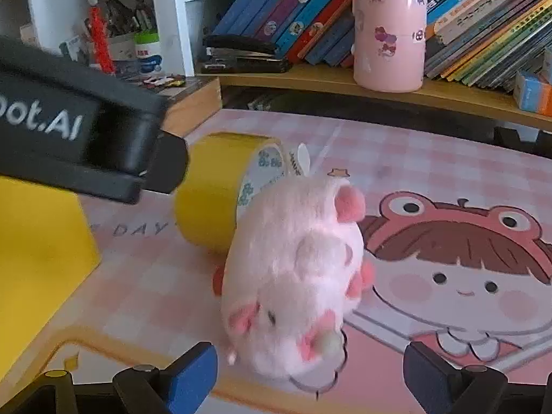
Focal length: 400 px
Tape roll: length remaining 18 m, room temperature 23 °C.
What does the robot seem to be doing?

Reaching to grasp a plush toy

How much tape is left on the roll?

18 m

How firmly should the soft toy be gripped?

Gently, around its body

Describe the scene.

A gripper with blue-tipped fingers is over a desk with a pink checked mat showing a cartoon girl in a frog-eyed hood. A pink plush toy sits in front of a roll of yellow tape. Behind them, a wooden shelf holds rows of books and a pink cup or bottle.

Teleop here, how wide is the pink plush pig at pixel (294, 278) so I can set the jaws, in cm?

Roughly 8 centimetres

Give me the range from the camera to the yellow tape roll at pixel (210, 194). Report lengths in cm.

Roughly 23 centimetres

